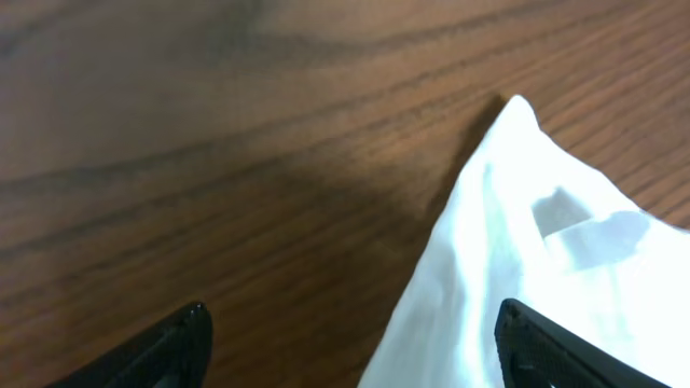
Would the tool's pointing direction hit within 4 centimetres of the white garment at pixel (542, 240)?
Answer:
No
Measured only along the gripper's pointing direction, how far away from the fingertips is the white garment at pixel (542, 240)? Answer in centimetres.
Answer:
3.2 centimetres
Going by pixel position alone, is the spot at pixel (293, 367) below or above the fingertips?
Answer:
Below
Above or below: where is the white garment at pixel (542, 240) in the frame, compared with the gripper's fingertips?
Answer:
Above
